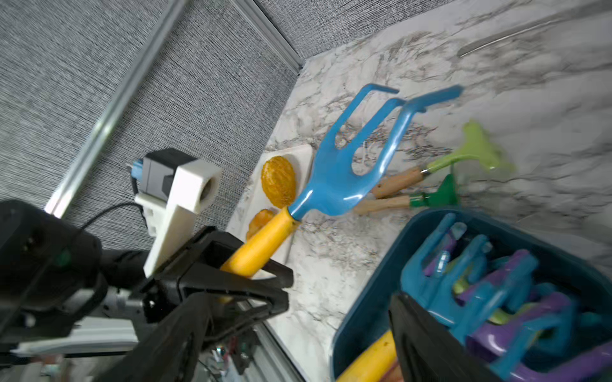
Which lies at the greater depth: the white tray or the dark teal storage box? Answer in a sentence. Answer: The white tray is further away.
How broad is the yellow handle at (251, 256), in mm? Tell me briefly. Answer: 22 mm wide.
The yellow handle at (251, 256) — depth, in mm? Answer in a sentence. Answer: That's 173 mm.
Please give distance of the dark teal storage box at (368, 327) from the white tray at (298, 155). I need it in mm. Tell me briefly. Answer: About 412 mm.
